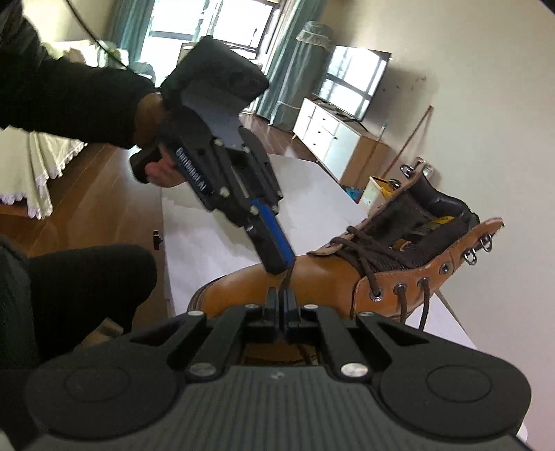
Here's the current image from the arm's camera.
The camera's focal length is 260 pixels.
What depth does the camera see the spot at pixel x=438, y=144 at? 1.46m
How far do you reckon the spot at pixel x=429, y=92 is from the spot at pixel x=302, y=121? 1.53m
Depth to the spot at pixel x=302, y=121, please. 2.72m
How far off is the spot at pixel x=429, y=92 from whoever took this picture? 1.48m
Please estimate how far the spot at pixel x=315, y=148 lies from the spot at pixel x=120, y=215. 1.90m
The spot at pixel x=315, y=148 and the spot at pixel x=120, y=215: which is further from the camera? the spot at pixel x=315, y=148
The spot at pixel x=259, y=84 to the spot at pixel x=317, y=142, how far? 2.36m
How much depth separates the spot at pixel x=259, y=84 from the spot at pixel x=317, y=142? 2.20m
